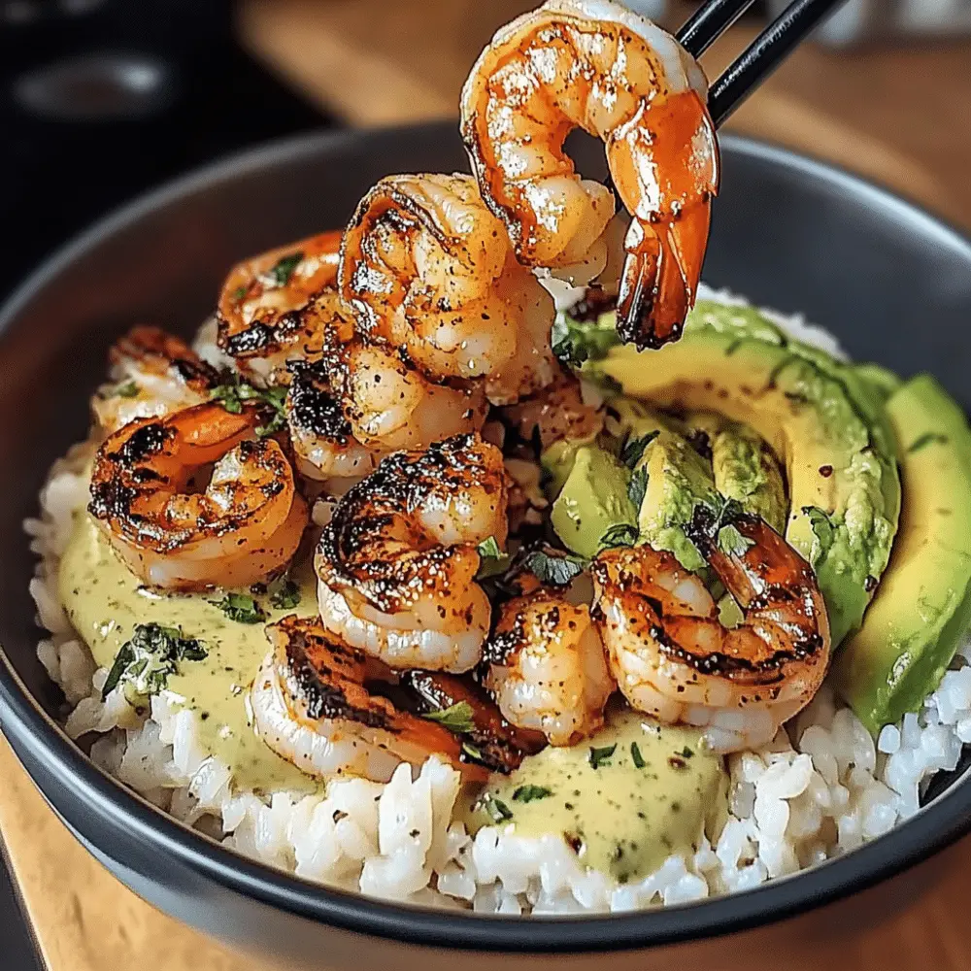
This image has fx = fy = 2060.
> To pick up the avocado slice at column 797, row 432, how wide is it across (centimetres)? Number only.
2.3
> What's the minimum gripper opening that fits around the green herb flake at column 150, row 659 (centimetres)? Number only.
1.2
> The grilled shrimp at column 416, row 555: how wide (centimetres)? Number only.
4.3
